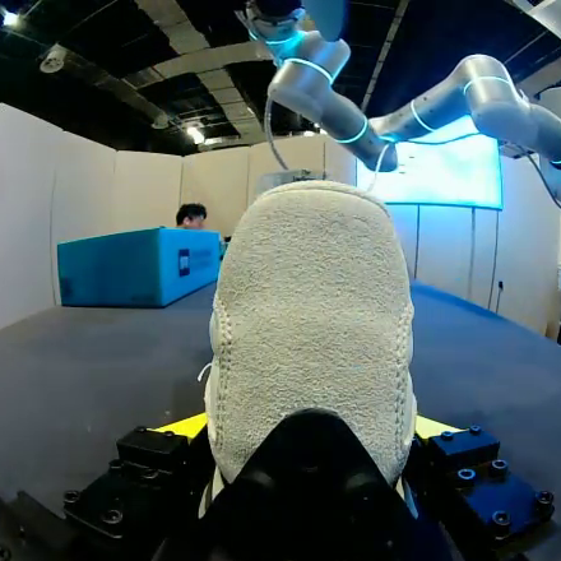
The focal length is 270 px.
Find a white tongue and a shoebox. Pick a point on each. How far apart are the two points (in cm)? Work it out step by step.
White tongue: at (310, 324), depth ≈ 8.4 cm
Shoebox: at (143, 268), depth ≈ 40.6 cm
Gap in the image plane ≈ 30.4 cm
Depth gap = 40.6 - 8.4 = 32.2 cm
Distance = √(gap in the image plane² + depth gap²) = √(30.4² + 32.2²) = 44.3 cm
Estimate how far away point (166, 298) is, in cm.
43.9
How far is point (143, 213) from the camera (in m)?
2.17
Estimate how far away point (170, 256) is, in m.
0.44
